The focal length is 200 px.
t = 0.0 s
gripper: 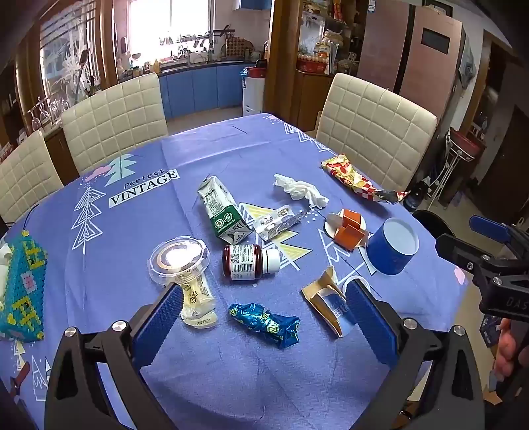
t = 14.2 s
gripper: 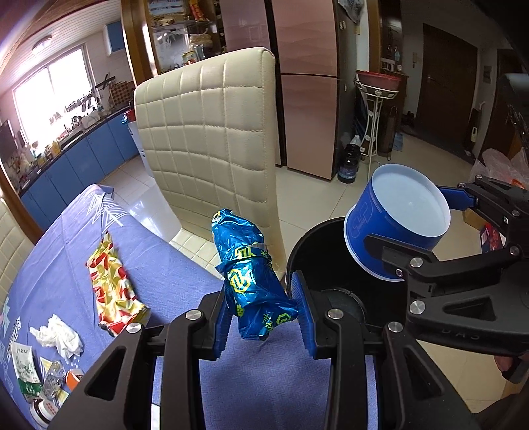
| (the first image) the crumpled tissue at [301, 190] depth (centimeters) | 34 |
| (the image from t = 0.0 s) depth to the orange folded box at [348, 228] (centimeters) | 29 |
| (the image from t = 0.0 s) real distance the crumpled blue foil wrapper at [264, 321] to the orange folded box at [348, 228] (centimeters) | 18 |
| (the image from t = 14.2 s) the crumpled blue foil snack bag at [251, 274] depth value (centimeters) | 9 |
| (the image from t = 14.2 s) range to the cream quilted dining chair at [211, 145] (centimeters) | 34 |
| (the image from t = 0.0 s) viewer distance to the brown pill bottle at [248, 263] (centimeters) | 23 |
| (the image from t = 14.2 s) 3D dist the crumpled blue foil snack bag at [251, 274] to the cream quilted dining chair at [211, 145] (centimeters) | 31 |
